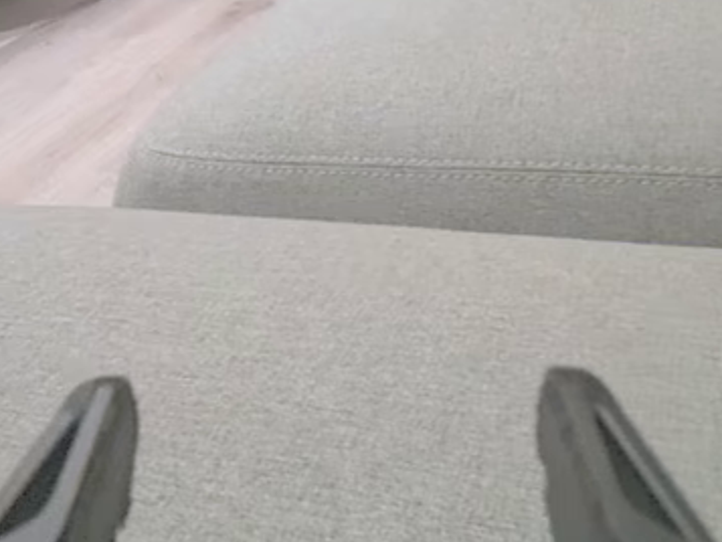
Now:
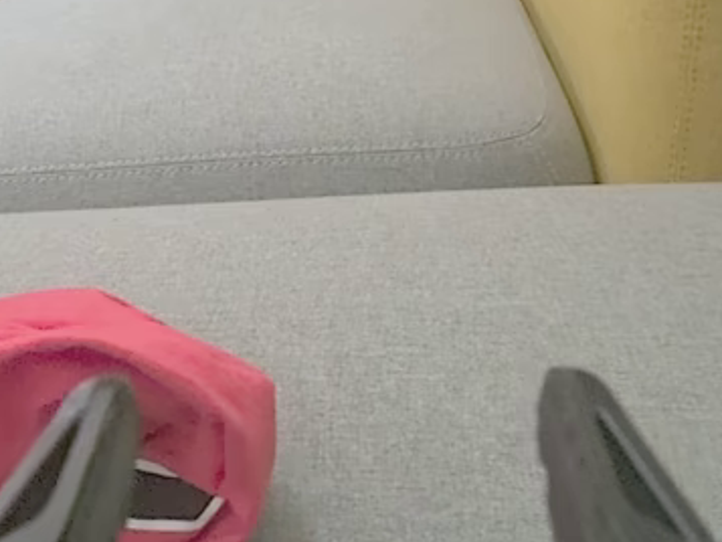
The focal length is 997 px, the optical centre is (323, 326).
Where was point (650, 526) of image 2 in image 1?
on the gripper
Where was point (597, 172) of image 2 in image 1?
out of view
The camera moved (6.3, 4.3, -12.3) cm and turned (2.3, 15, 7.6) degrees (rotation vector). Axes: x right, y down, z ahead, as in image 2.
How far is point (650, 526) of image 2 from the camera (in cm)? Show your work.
Same point in image 1: it moves with the camera, so can't triangulate
Depth by eye ≈ 8.5 cm
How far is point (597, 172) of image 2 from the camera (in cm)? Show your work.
Same point in image 1: out of view, so can't triangulate
Depth by eye ≈ 72.6 cm
